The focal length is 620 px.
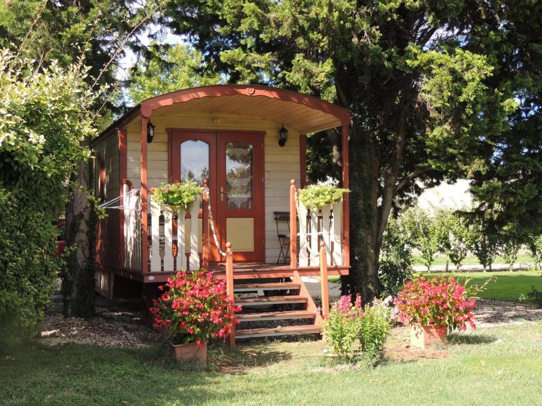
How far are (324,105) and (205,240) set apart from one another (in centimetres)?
269

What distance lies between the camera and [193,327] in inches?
270

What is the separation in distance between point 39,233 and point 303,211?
169 inches

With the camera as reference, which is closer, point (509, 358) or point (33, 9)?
point (509, 358)

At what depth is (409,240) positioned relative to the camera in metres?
19.5

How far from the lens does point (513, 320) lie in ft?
32.9

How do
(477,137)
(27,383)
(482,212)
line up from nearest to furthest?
(27,383)
(477,137)
(482,212)

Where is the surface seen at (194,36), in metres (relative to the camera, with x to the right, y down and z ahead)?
(-1.47, -3.20, 11.89)

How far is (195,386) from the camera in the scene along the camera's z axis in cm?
604

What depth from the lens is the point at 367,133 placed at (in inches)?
421

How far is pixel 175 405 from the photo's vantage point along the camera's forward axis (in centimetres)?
529

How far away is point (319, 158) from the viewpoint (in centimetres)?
1289

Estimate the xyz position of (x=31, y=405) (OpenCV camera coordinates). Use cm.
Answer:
(-204, 173, 527)

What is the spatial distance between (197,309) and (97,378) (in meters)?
1.30

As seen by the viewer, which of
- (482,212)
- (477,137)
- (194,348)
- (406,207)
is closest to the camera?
(194,348)

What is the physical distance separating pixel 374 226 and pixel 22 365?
6.17 m

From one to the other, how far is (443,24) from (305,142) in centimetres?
309

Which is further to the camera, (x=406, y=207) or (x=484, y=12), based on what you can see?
(x=406, y=207)

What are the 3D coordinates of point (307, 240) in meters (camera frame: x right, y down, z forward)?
(0.56, 0.57, 9.40)

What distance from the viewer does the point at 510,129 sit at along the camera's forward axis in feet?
29.0

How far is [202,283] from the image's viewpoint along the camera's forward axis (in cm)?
715

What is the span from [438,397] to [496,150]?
5.56 meters
